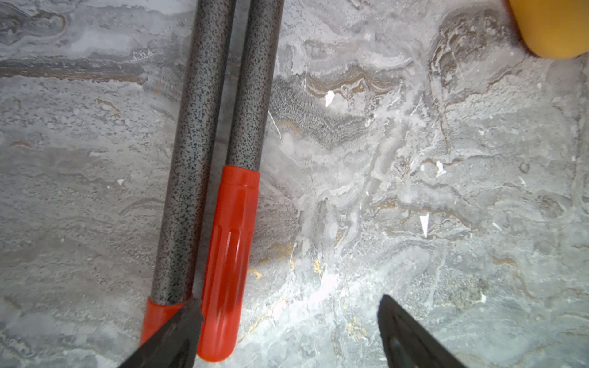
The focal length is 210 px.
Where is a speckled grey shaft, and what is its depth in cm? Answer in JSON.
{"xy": [256, 72], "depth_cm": 12.8}
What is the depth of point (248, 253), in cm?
13.0
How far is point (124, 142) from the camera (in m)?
0.134
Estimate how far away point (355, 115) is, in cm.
16.9
